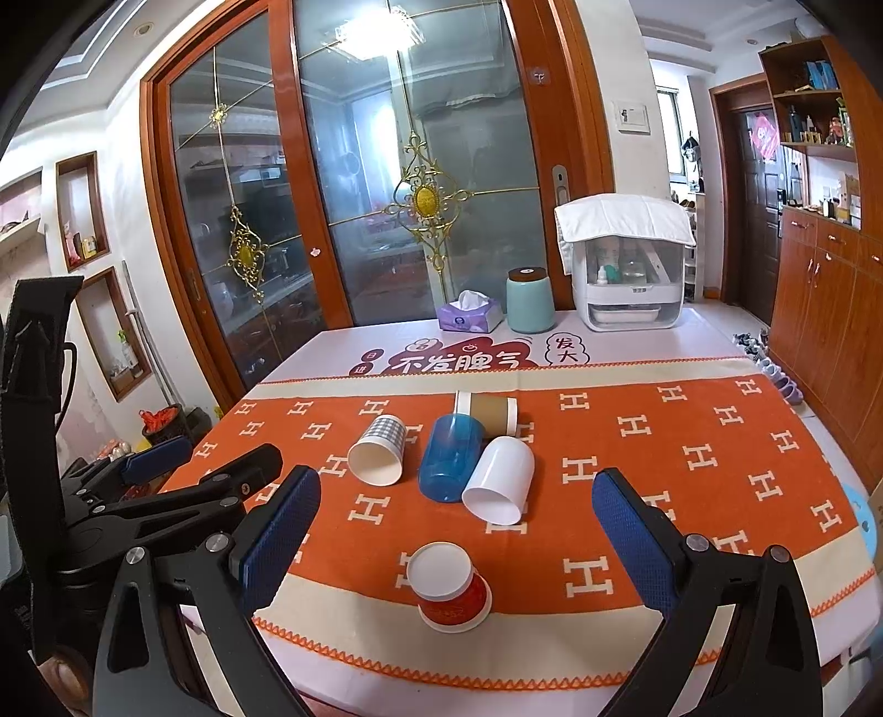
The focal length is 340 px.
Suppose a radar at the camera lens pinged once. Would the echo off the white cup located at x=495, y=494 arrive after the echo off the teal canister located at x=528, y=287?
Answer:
No.
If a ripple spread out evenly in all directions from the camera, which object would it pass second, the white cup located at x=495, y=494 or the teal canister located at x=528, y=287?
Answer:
The teal canister.
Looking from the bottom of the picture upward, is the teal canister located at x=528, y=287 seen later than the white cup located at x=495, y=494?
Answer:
Yes.
